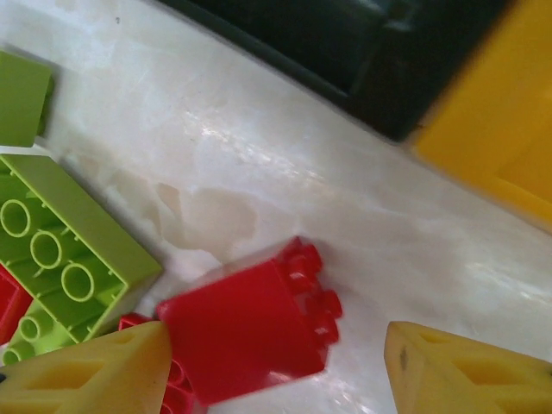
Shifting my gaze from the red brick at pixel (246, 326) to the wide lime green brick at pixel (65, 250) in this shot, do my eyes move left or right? Left
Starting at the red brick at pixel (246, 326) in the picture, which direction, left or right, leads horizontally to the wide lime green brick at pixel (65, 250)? Left
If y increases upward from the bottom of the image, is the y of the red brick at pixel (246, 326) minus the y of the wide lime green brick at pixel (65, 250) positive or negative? Negative
